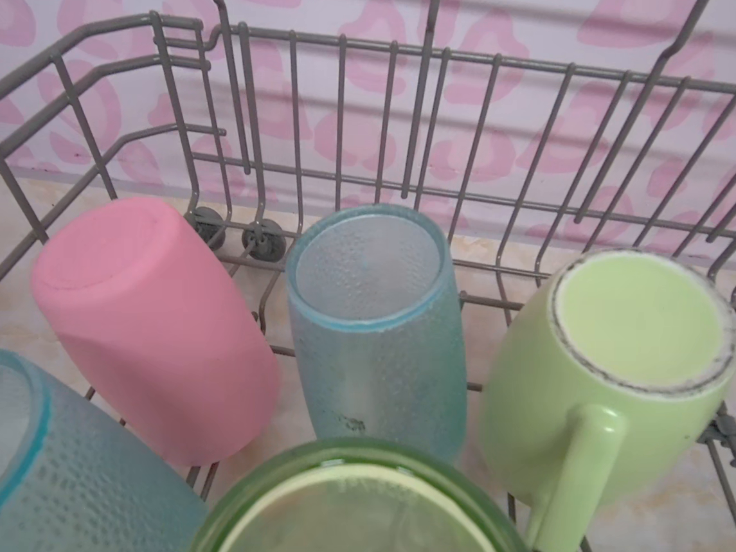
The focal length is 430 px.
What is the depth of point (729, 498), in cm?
26.6
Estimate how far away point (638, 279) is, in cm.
15.1
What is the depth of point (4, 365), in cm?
11.4
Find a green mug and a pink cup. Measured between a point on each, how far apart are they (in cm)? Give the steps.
Green mug: at (615, 360), depth: about 13.9 cm
Pink cup: at (139, 301), depth: about 16.1 cm
Gap across the image: about 16.5 cm
Depth gap = 16.1 - 13.9 = 2.2 cm
Straight-line distance = sqrt(gap across the image^2 + depth gap^2) = sqrt(16.5^2 + 2.2^2) = 16.6 cm
